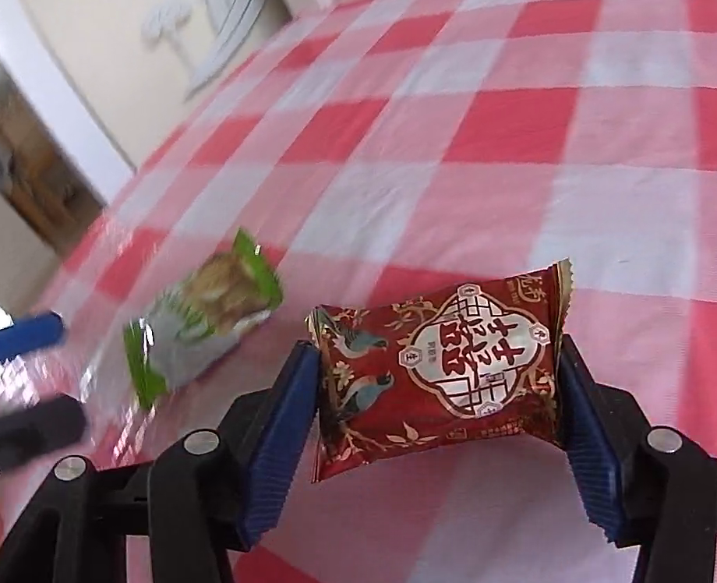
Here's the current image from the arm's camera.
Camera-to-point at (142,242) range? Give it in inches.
11.9 in

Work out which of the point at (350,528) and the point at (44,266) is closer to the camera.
the point at (350,528)

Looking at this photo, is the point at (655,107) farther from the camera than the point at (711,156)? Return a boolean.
true

